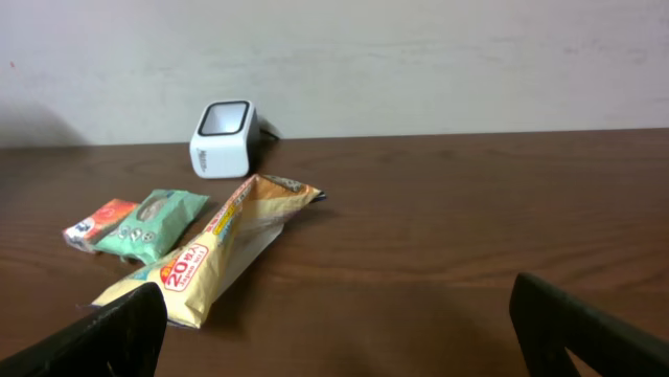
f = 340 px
is the gripper right of the teal packet
(Y/N)
Answer: Y
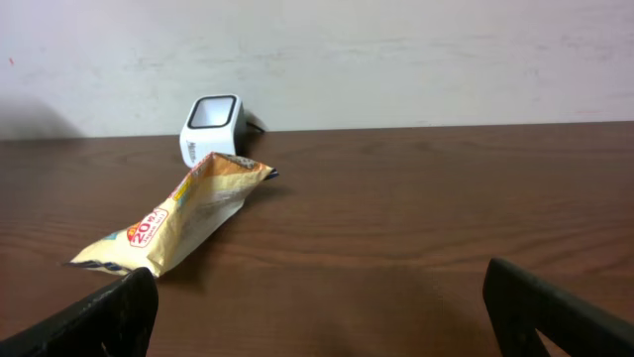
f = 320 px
is the gripper right of the yellow snack bag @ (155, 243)
(Y/N)
Answer: Y
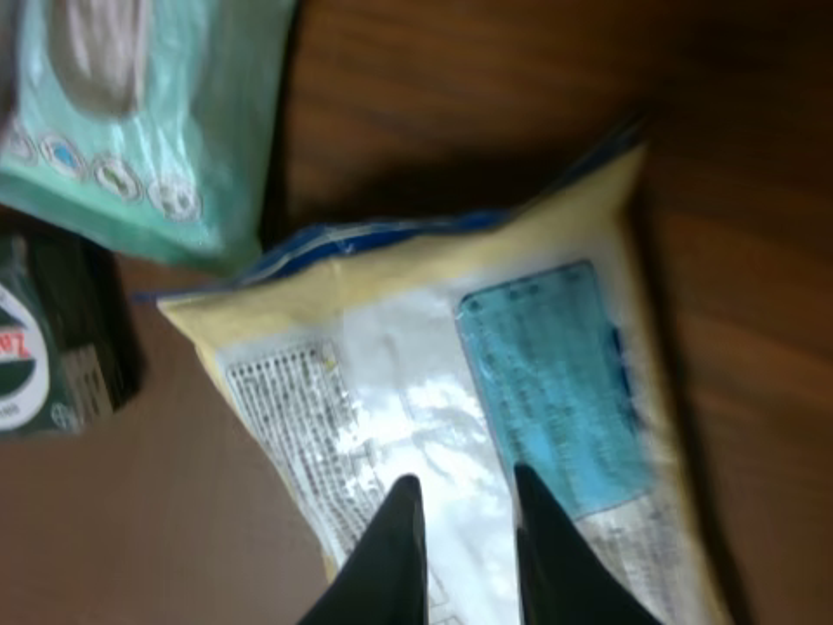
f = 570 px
is the gripper right of the bag @ (132, 158)
(Y/N)
Answer: Y
